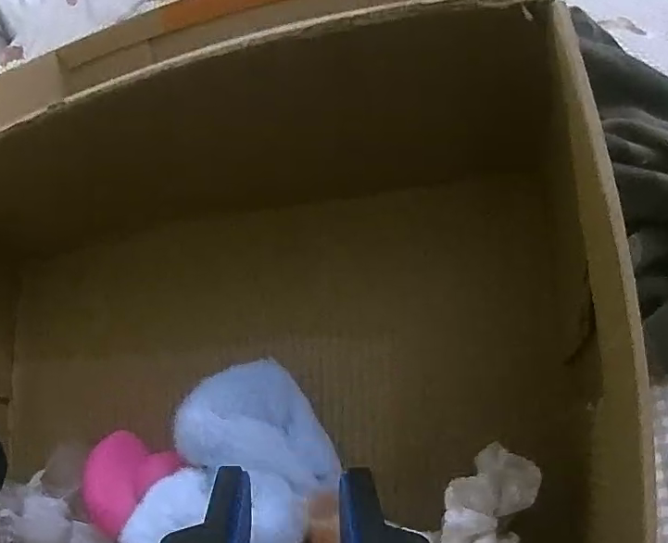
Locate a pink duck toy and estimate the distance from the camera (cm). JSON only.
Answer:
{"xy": [117, 478], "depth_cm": 19.5}

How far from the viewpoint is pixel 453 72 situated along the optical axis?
16.3 centimetres

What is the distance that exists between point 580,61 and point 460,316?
0.114 metres

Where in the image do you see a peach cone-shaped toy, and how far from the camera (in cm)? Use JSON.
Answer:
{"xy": [325, 538], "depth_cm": 16.2}

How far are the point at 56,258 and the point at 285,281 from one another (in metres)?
0.139

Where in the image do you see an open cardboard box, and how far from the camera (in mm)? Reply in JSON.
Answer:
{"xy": [613, 218], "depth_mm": 112}

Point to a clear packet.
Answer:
(39, 534)

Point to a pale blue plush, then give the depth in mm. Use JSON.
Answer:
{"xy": [258, 431], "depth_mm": 171}

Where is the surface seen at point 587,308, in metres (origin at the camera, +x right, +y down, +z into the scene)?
(0.073, 0.009, 0.153)

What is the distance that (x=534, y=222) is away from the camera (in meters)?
0.216

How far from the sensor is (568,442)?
18.5cm

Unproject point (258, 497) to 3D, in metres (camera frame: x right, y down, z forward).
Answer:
(-0.022, 0.065, 0.155)

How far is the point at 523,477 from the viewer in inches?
5.98

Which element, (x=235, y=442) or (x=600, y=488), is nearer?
(x=600, y=488)

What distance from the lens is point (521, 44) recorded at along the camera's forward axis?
147mm

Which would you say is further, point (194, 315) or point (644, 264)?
point (194, 315)

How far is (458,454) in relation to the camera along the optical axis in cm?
19.7

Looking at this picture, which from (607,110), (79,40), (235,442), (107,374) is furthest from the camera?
(79,40)

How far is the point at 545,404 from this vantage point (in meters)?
0.193

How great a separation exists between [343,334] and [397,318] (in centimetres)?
2.3

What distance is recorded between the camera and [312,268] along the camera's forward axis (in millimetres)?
238

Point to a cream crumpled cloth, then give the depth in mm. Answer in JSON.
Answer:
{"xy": [493, 506], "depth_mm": 149}

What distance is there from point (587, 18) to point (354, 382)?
22.6 cm
